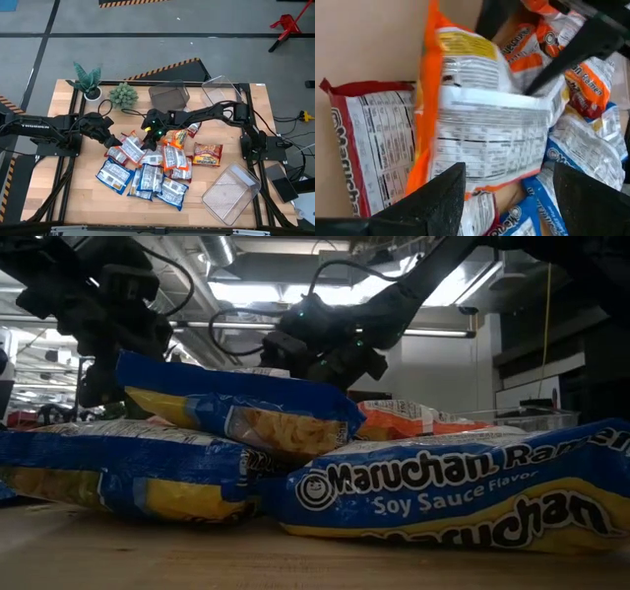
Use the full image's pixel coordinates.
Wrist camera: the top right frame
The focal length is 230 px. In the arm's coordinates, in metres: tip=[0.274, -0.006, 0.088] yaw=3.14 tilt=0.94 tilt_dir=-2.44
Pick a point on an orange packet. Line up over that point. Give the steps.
Orange packet: pixel (485, 128)
Where the gripper would land: (410, 172)
Gap right in the image: about 0.019 m
Gap up in the image: about 0.028 m
Image right, in the arm's axes = (cos(yaw), sin(yaw)) = (cos(3.14), sin(3.14)) = (-1.000, 0.002)
Image up, in the arm's axes = (-sin(yaw), cos(yaw)) = (-0.002, -1.000)
Move = gap right * image right + gap up * image up = 0.019 * (-1.000, 0.002) + 0.028 * (-0.002, -1.000) = (-0.019, -0.028) m
New position = tip + move = (0.274, -0.006) + (-0.019, -0.028) = (0.255, -0.034) m
Distance to move = sqrt((-0.019)^2 + (-0.028)^2) = 0.034 m
Lined up to begin with (within 0.02 m)? 0.034 >= 0.02, so no
